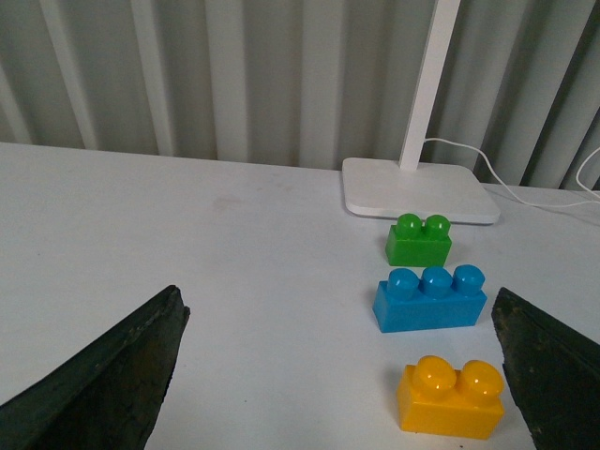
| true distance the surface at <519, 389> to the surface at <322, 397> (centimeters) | 23 |
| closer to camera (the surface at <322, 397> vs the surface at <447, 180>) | surface at <322, 397> |
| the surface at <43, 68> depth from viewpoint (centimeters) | 67 |
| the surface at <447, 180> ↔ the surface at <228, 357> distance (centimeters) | 45 |
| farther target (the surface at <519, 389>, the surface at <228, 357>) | surface at <228, 357> |
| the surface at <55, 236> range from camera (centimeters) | 47 |
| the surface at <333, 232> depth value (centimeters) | 50 |
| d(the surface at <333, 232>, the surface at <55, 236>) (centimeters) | 36 |
